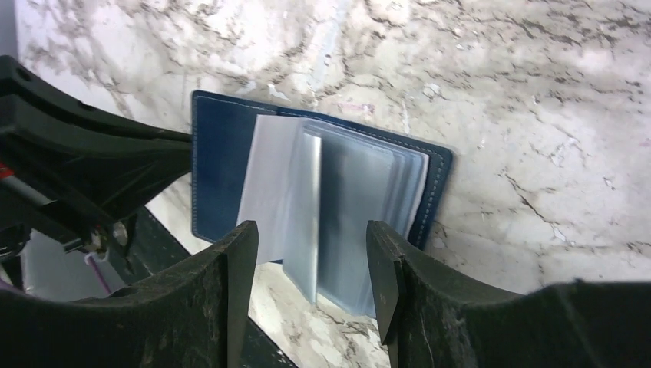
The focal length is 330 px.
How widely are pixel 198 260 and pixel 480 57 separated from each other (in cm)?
13.4

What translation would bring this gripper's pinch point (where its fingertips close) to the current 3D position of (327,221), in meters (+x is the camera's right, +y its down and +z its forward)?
(0.007, 0.002, 0.036)

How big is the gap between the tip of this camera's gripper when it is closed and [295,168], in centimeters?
5.1

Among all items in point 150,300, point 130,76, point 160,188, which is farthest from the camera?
point 130,76

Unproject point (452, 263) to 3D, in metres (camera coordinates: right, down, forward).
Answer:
(0.061, 0.038, 0.163)

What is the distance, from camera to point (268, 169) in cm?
18.6

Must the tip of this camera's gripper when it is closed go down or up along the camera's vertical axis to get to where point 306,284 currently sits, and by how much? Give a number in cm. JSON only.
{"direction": "down", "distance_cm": 3.8}

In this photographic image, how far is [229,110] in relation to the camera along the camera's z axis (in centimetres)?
19.9

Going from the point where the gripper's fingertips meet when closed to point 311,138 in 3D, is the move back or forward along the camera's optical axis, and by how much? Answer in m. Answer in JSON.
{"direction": "forward", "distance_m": 0.029}

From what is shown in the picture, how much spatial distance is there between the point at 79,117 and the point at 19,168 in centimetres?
4.5

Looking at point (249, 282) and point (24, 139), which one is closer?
point (249, 282)

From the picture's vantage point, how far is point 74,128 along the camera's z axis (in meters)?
0.177

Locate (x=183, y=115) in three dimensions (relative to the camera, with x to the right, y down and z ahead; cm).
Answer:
(-11.7, -5.8, 27.0)

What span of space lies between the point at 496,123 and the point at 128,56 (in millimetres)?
316

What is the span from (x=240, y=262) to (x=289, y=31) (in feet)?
0.461

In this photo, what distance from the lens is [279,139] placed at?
18.3 cm

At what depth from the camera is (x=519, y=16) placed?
12.9 cm

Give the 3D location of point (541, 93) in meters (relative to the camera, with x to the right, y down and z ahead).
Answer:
(0.084, -0.036, 0.129)

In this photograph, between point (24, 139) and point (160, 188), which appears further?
point (160, 188)

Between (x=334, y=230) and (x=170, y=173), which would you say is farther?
(x=170, y=173)

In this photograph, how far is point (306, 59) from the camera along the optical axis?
0.190 meters

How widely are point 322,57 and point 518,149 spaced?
0.110 metres

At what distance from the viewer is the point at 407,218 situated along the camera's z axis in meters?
0.167

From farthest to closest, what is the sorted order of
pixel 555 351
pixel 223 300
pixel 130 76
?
1. pixel 130 76
2. pixel 223 300
3. pixel 555 351

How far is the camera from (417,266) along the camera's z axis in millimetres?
91

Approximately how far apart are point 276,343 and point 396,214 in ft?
0.520

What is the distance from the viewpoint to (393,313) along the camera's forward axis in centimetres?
9.9
